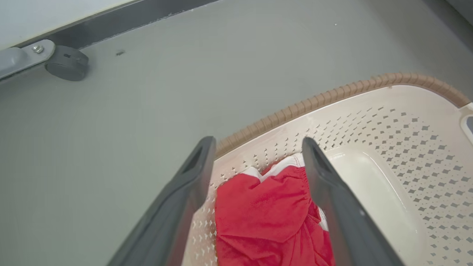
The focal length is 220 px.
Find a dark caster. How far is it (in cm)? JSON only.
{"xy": [66, 61], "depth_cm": 37.7}
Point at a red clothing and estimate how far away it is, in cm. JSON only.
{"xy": [264, 225], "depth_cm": 24.6}
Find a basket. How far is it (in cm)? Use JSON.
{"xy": [416, 144], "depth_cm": 25.1}
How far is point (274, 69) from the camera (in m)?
0.409
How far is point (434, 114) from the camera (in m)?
0.222
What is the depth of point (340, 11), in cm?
44.4
